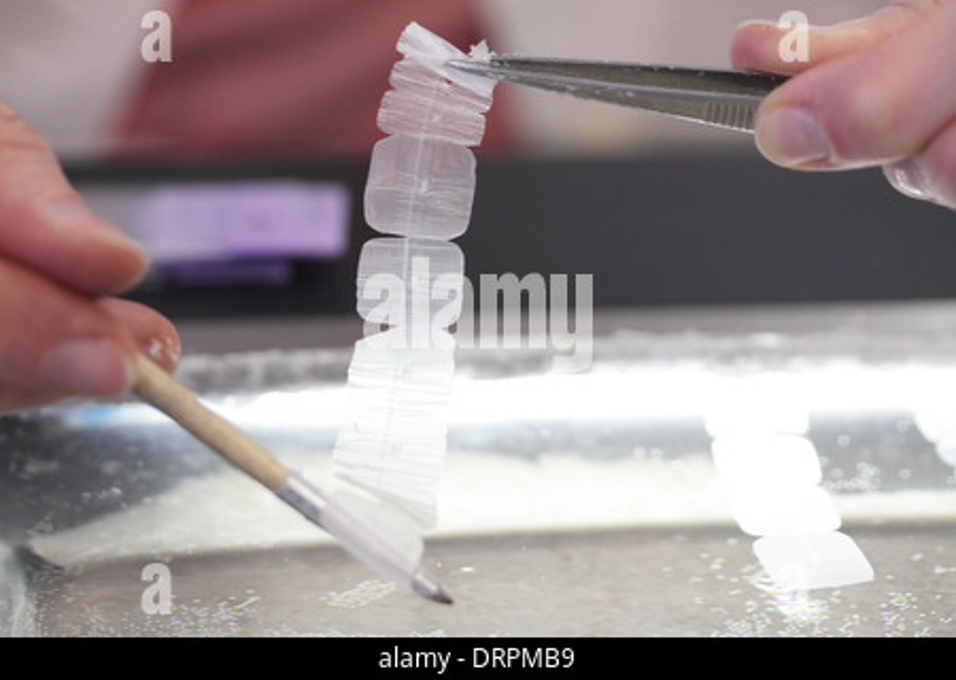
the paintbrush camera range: 22.0 cm.
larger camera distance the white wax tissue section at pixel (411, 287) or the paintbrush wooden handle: The white wax tissue section.
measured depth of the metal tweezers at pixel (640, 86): 24.3 cm.
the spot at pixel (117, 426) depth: 31.4 cm.
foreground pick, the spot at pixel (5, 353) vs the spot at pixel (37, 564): The spot at pixel (5, 353).
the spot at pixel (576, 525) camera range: 28.5 cm.
